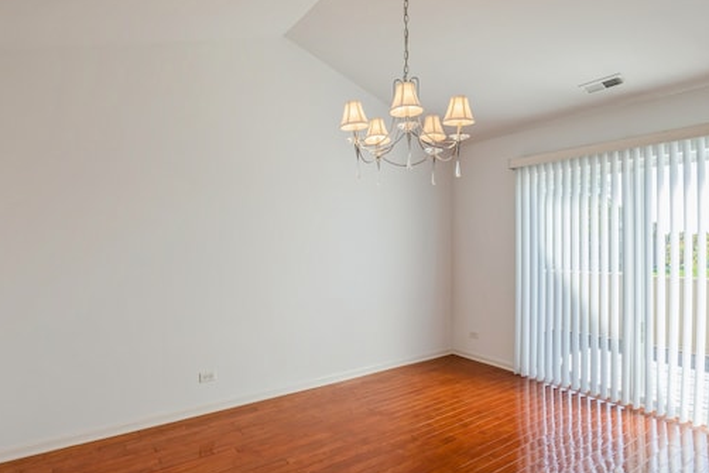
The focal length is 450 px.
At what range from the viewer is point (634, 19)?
9.55 feet

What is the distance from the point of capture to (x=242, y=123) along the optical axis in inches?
158

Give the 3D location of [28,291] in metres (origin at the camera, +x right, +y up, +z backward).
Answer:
(-2.22, -0.37, -3.09)

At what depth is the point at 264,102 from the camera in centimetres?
414

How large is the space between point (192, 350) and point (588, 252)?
3607 mm

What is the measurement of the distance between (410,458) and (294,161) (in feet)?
8.88

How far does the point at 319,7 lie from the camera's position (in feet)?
11.9

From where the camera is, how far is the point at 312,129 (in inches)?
175

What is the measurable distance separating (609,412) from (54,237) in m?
4.47

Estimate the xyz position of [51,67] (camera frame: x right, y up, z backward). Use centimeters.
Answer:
(-213, 119, -315)

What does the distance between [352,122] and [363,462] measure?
216cm

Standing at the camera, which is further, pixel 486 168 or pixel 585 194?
pixel 486 168

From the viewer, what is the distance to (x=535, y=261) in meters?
4.59

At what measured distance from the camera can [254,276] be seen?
4079 mm

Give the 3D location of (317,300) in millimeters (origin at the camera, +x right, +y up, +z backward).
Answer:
(-371, -626, -4480)

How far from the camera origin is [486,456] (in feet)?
9.84

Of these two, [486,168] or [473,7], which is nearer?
[473,7]

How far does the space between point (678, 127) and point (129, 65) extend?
4.29 m

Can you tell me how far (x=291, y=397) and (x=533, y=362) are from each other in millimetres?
2443

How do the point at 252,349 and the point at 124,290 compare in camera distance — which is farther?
the point at 252,349

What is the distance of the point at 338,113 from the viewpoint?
181 inches

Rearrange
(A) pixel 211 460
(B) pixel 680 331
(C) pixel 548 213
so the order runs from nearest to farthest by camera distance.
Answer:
1. (A) pixel 211 460
2. (B) pixel 680 331
3. (C) pixel 548 213

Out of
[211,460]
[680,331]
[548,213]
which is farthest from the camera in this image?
[548,213]
